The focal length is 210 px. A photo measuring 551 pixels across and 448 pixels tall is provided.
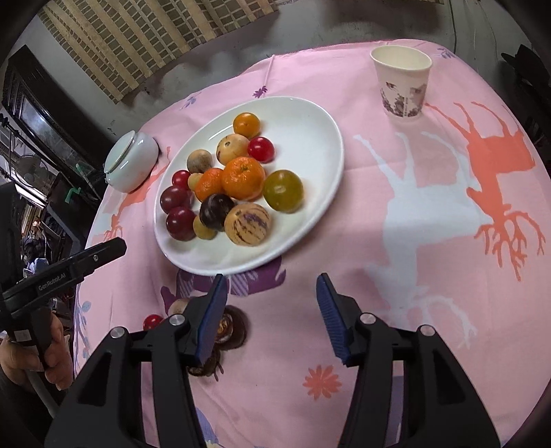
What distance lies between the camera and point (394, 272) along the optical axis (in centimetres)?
15.4

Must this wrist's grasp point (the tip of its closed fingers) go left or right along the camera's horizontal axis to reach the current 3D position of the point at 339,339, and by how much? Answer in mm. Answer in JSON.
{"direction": "right", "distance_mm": 26}

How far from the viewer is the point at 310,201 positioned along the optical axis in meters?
0.204

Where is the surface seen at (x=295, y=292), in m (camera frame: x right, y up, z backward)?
(0.020, -0.059, -0.182)

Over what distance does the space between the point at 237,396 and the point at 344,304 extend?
0.537ft

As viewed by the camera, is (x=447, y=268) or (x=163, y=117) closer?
(x=447, y=268)

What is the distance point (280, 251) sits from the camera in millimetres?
167

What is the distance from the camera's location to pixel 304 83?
0.291 m

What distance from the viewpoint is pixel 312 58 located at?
324 mm

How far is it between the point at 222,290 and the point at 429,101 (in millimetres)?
332

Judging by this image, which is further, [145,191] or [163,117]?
[163,117]

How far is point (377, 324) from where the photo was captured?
0.070 m

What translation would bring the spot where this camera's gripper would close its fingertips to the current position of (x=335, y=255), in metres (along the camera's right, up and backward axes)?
(0.054, 0.010, -0.052)

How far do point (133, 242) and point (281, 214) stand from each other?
0.267m

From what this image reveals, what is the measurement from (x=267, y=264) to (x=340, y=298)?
117 millimetres

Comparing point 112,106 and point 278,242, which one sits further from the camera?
point 112,106

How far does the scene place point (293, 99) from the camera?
0.812ft

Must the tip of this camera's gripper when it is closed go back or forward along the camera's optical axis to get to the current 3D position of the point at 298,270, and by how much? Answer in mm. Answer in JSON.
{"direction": "forward", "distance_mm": 60}

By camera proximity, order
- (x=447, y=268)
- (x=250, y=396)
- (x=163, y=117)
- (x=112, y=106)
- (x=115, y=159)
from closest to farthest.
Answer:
(x=447, y=268) < (x=250, y=396) < (x=115, y=159) < (x=163, y=117) < (x=112, y=106)

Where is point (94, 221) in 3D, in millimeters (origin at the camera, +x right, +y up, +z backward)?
(-466, 10, -406)

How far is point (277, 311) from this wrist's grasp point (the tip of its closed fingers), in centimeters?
6.6

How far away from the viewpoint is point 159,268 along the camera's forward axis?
252mm

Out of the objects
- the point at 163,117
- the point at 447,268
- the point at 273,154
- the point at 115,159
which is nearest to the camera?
the point at 447,268

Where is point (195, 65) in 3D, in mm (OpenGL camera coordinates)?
(-357, 733, -716)

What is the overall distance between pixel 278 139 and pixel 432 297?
0.817 feet

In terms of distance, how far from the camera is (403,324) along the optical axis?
0.134 metres

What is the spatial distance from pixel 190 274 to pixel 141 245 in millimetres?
132
